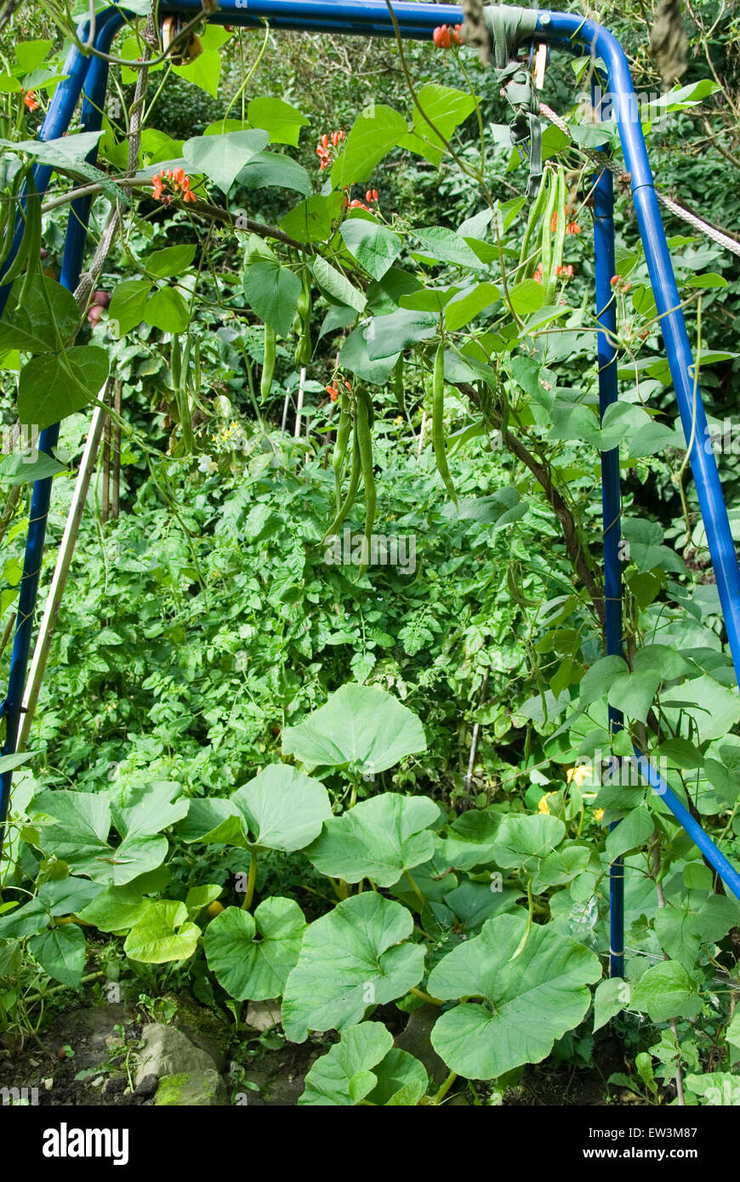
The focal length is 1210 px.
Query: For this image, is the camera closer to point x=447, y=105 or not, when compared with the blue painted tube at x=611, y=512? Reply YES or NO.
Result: YES
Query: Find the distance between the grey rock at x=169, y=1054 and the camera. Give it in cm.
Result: Roughly 192 centimeters.
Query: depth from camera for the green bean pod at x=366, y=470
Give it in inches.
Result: 64 inches from the camera.
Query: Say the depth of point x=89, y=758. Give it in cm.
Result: 254 centimeters, roughly.
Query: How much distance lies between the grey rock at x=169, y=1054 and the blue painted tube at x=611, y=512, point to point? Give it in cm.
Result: 109 centimeters or so.
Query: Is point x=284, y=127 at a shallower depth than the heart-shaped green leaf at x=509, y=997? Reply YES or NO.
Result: YES
